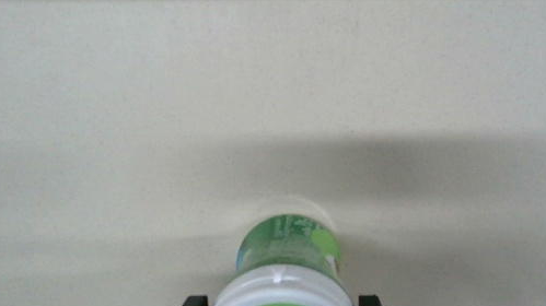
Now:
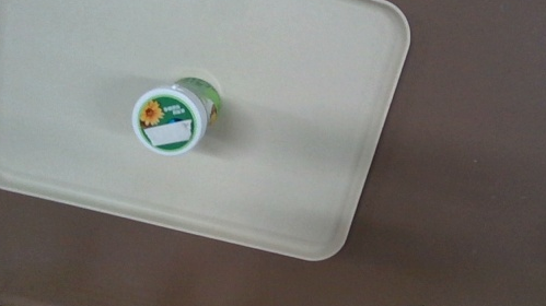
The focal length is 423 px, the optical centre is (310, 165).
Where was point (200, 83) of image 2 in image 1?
[299, 226]
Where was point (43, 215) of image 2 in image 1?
out of view
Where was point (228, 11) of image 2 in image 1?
[316, 76]
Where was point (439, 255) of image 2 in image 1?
out of view
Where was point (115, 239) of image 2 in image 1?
out of view
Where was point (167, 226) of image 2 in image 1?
out of view
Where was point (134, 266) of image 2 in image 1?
out of view
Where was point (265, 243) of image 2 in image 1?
out of view
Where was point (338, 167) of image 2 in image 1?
out of view
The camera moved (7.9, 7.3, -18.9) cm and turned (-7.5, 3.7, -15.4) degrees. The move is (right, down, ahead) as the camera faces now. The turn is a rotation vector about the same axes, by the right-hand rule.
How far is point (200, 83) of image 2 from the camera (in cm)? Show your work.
Match in image 1: (299, 226)
Lens distortion: small
Corrected for the turn = (299, 226) rotated by (7.5, -3.7, 15.4) degrees = (264, 162)
Disparity in y = 162 − 83 = 79 px
Pixels from centre = 162 − 165 = -3 px
Depth = (focal length × move down − pixels from centre × move ahead) / disparity = (423 × 7.3 − (-3) × (-18.9)) / 79 = (3087.9 − 56.7) / 79 = 3031.2 / 79 = 38.4 cm
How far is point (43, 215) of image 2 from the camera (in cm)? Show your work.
Match in image 1: out of view, so can't triangulate
Estimated depth ≈ 44.2 cm
